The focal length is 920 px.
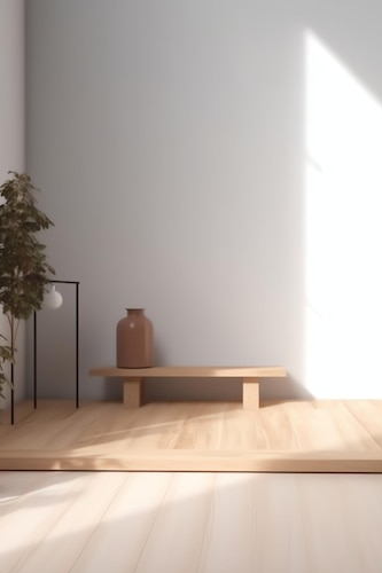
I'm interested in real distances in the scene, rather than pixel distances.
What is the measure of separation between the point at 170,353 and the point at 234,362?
402 millimetres

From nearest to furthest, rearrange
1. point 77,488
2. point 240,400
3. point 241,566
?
point 241,566
point 77,488
point 240,400

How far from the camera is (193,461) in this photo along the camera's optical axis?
12.2ft

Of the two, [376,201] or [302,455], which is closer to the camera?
[302,455]

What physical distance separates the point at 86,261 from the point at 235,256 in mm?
928

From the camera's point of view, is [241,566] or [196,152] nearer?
[241,566]

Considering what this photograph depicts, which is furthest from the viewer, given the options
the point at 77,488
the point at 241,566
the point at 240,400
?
the point at 240,400

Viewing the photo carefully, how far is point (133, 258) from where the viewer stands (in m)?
5.72

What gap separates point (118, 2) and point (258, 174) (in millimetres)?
1381

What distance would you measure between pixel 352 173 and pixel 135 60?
1.52m

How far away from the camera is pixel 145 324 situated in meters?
5.37

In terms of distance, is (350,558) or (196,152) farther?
(196,152)

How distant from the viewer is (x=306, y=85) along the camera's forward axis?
5706 mm

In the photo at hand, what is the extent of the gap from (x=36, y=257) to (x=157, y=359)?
1.33 meters

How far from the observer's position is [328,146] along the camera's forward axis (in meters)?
5.72

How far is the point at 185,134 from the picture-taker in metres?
5.72

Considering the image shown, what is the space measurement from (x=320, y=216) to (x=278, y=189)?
31 cm

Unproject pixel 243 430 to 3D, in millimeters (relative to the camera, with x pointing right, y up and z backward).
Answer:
(257, -701, -4462)

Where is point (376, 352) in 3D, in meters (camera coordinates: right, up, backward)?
(1.15, -0.41, -5.66)

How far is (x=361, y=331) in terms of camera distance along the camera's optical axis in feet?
18.6

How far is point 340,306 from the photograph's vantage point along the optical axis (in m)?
5.68

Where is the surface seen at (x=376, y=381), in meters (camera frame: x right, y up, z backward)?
(1.14, -0.58, -5.65)

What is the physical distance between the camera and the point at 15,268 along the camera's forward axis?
4910 millimetres
